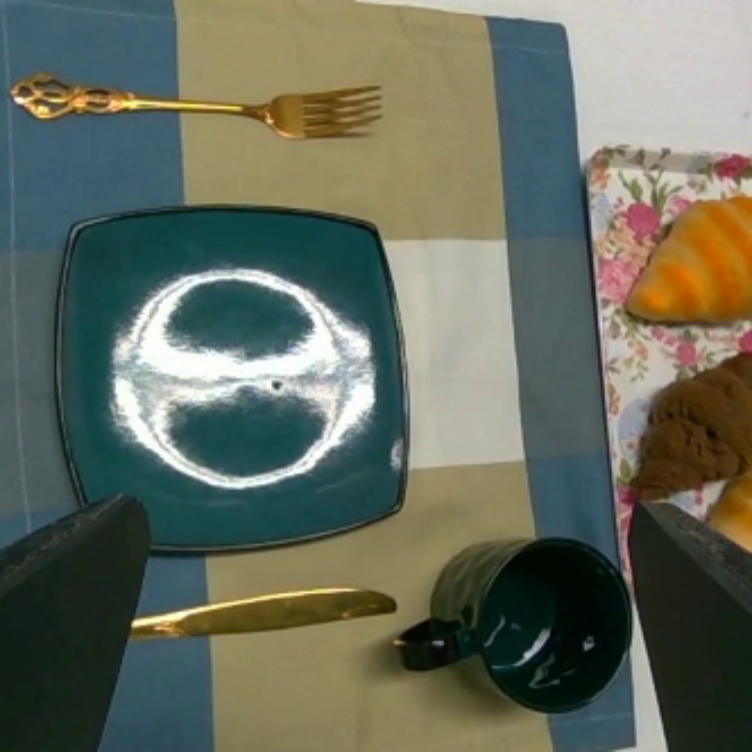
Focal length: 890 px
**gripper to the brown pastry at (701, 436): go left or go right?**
Right

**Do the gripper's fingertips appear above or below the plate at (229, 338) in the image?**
Below

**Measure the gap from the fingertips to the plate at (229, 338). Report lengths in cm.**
Approximately 35 centimeters

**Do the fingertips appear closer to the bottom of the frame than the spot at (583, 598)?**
No

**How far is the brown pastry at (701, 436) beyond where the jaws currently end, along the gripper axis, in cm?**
Approximately 27 centimeters

